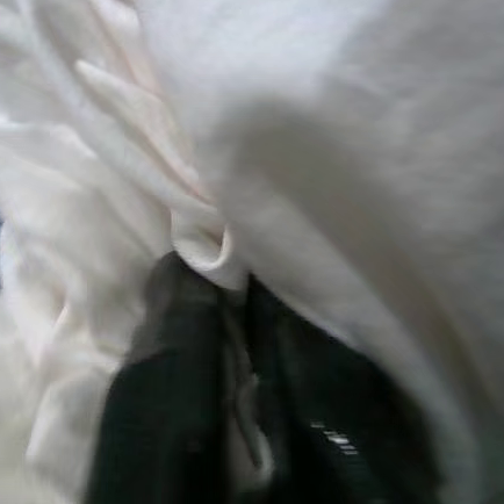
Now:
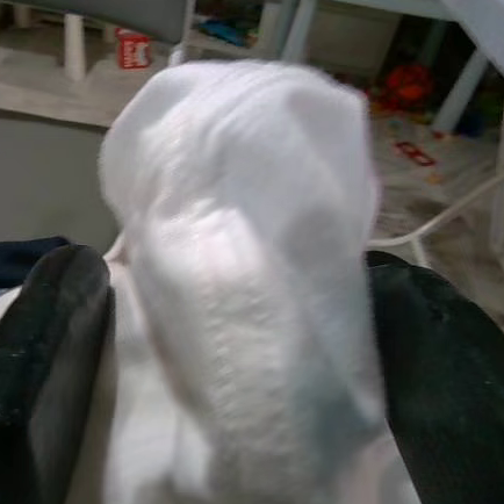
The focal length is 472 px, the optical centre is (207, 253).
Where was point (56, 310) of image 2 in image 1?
on the gripper
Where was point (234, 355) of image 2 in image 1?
moved
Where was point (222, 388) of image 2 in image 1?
moved
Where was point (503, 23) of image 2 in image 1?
out of view
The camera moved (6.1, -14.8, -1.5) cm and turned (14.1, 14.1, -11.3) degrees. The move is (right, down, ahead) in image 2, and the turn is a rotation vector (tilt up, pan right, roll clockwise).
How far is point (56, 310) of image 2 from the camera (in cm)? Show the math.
Same point in image 1: it moves with the camera, so can't triangulate
Estimated depth ≈ 6.9 cm
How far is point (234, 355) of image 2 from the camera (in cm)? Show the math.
Same point in image 1: it moved, so can't triangulate
Estimated depth ≈ 6.5 cm
